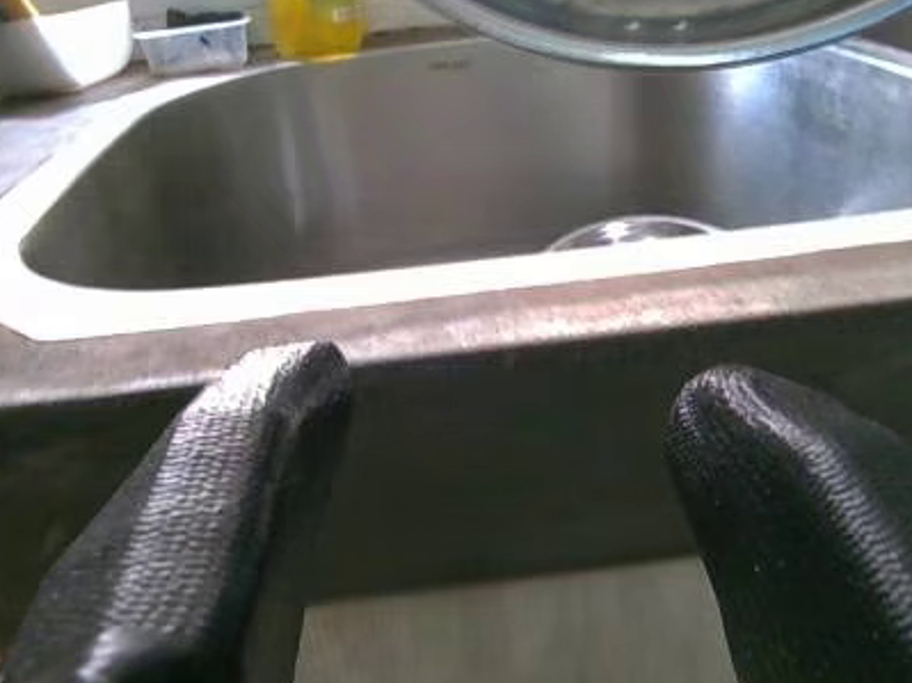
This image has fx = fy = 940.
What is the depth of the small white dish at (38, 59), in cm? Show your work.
Real span ≈ 5.2 cm
Endpoints: (33, 18), (43, 93)
Span in pixels = √((43 − 33)² + (93 − 18)²) = 76 px
Distance = focal length × real span ÷ span in pixels = 940 × 5.2 ÷ 76 = 64.3 cm
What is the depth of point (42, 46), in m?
0.640
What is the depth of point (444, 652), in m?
0.311
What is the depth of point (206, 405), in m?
0.079
